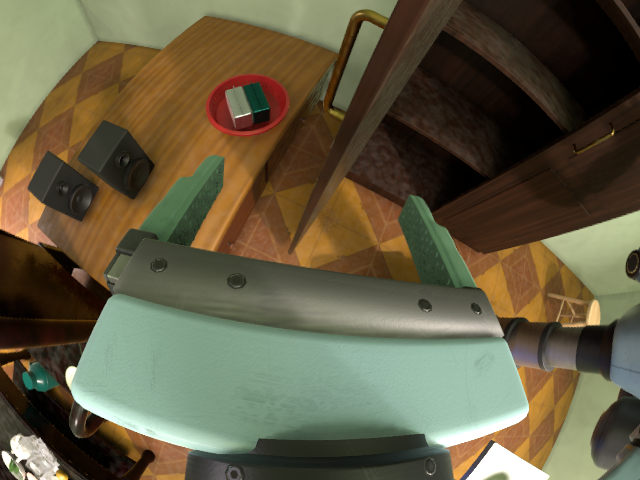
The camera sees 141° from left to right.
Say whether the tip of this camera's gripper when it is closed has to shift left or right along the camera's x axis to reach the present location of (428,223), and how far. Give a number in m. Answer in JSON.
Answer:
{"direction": "right", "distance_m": 0.059}

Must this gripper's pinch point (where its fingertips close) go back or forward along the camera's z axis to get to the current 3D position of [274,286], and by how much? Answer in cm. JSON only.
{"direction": "back", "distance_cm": 8.9}

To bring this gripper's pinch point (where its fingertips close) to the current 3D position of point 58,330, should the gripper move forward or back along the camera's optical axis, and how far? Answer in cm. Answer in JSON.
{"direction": "forward", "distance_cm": 19.0}

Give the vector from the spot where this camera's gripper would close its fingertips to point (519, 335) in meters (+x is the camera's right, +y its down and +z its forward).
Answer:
(0.495, 0.267, 0.333)

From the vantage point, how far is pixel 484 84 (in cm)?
83.9

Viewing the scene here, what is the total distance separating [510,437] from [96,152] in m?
2.863

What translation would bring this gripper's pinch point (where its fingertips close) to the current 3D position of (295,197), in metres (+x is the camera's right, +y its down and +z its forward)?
(-0.120, -0.181, 1.129)

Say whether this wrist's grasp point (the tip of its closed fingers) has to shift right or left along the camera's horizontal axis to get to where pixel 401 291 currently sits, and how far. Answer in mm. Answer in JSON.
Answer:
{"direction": "right", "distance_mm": 24}

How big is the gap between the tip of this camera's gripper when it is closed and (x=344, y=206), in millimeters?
1182

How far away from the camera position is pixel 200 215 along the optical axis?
0.372 ft

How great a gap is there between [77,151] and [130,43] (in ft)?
4.708

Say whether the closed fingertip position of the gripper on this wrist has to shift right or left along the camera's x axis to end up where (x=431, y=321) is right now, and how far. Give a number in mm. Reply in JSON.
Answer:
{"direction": "right", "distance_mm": 31}

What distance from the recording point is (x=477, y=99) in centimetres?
93.1

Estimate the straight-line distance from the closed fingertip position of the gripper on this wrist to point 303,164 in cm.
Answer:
123.2

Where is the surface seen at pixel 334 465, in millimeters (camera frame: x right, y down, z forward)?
(2, 33, 28)

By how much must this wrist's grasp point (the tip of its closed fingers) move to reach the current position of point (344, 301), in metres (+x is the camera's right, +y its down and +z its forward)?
(0.008, 0.045, -0.087)

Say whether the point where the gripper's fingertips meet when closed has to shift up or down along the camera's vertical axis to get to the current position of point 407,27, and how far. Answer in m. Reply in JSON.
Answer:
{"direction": "up", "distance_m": 0.115}

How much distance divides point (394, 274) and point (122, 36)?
106.14 inches

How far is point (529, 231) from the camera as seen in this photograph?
0.937 meters

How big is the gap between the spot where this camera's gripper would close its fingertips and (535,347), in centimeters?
63.0
